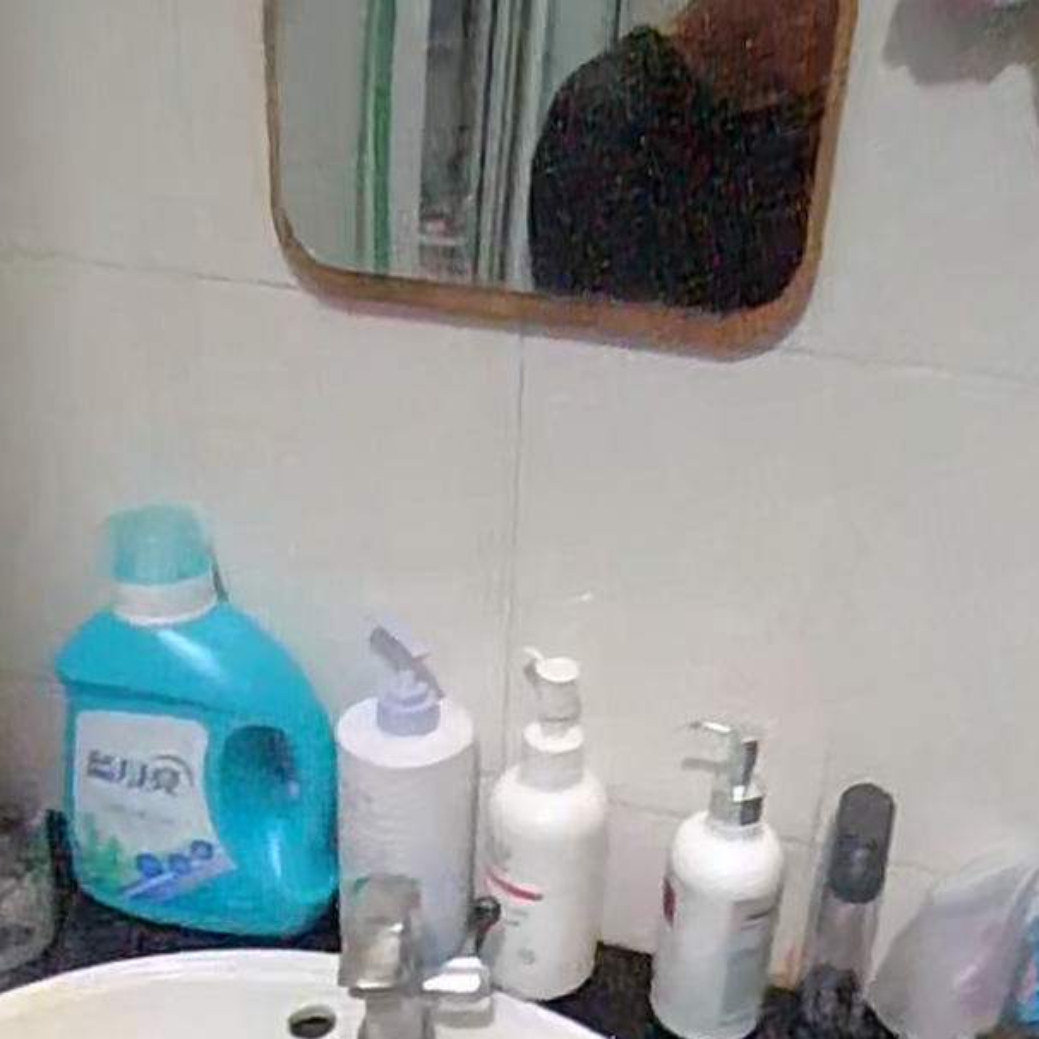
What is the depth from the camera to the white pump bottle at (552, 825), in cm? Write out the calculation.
Opposite edges: (552, 657), (541, 1002)
True size across the view: about 21.0 cm
Size in the image = sqrt((552 - 541)^2 + (1002 - 657)^2) = 345 px
Focal length: about 1230 px
Distance from the camera = focal length * true size / size in the image = 1230 * 21.0 / 345 = 74.9 cm
